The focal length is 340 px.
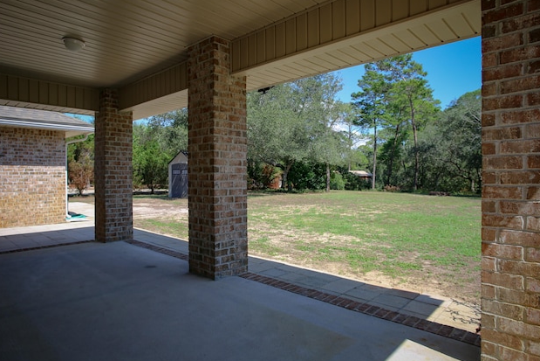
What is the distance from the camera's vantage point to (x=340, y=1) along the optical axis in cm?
304

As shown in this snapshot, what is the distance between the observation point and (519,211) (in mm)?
2016

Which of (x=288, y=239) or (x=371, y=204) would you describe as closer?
(x=288, y=239)

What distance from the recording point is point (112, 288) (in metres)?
3.67

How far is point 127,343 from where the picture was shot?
2463 mm

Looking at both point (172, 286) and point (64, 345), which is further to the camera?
point (172, 286)

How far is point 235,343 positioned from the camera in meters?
2.49

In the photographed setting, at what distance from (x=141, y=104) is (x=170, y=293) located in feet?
11.5

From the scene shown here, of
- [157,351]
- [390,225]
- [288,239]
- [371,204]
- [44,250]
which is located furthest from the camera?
[371,204]

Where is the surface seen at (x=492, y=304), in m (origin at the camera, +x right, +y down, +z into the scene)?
(1.35, 0.75, 2.09)

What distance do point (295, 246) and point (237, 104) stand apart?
3148mm

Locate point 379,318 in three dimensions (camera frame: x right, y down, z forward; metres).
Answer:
(0.92, 1.17, 2.90)

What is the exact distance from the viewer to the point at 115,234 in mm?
6278

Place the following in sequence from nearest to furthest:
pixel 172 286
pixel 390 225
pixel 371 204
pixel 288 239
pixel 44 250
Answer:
pixel 172 286 < pixel 44 250 < pixel 288 239 < pixel 390 225 < pixel 371 204

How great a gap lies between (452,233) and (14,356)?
7605mm

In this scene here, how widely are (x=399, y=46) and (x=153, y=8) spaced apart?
7.78 feet

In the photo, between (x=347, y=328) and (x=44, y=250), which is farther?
(x=44, y=250)

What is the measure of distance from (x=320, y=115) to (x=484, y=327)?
18.8 m

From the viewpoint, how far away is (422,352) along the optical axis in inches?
91.2

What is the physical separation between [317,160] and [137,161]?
11.9 m

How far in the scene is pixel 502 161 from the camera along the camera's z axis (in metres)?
2.08

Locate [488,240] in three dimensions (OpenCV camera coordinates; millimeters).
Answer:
(1353, 372, 2124)

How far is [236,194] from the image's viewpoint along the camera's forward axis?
13.7 feet
